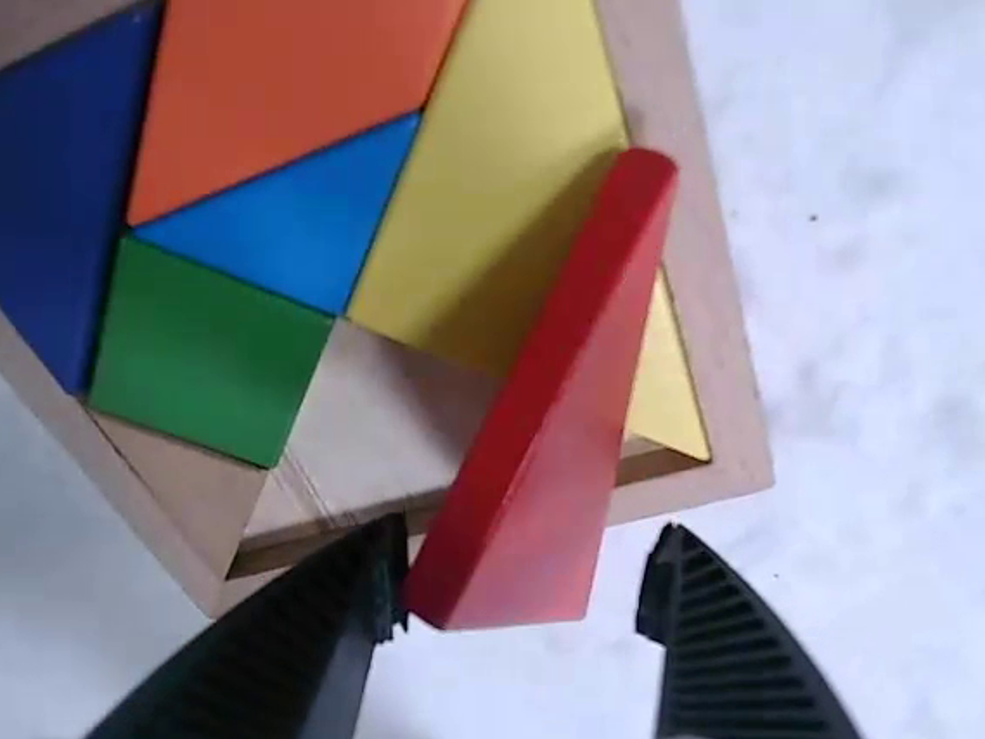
What depth would a depth sensor at the camera report for the green square @ (206, 362), in inches? Round it. Write numbers in words. Five inches.
Which one is more in the foreground, the light blue triangle @ (289, 232) or the square wooden tray @ (225, 523)? The light blue triangle.
